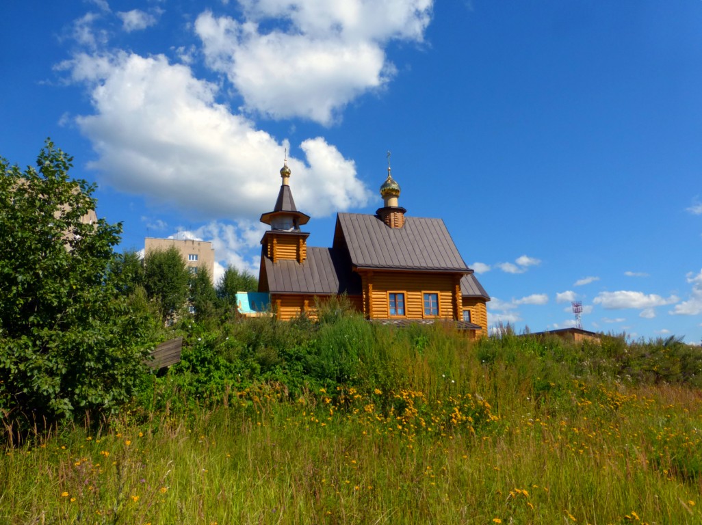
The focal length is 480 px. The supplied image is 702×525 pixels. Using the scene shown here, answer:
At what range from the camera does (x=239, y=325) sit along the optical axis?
10344mm

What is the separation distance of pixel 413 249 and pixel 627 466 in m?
20.6

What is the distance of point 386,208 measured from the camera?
88.6ft

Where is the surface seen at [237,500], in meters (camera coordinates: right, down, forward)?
(-0.90, 1.90, 3.85)

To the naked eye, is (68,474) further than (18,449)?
No

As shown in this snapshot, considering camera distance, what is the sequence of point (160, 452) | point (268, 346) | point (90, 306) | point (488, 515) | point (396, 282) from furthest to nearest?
point (396, 282) > point (268, 346) > point (90, 306) > point (160, 452) > point (488, 515)

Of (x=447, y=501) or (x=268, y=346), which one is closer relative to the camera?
(x=447, y=501)

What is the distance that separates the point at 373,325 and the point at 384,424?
4.02m

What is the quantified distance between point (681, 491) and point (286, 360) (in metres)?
6.37

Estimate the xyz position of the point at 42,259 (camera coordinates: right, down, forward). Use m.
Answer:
(-3.74, -0.04, 5.84)

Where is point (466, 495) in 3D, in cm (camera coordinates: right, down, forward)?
(99, 202, 416)

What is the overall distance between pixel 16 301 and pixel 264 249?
801 inches

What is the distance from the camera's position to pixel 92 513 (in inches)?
130

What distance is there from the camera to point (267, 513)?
3656mm

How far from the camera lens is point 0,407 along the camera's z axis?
524 centimetres

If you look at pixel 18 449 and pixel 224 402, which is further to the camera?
pixel 224 402

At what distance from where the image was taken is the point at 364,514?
3633mm

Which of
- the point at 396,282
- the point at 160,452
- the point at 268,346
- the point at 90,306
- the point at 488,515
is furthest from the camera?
the point at 396,282

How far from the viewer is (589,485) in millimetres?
4527

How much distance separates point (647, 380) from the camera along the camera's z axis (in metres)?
12.5

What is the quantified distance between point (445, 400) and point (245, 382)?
3.22 meters

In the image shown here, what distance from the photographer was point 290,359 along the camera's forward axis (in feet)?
30.3

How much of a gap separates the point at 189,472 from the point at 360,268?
1916cm
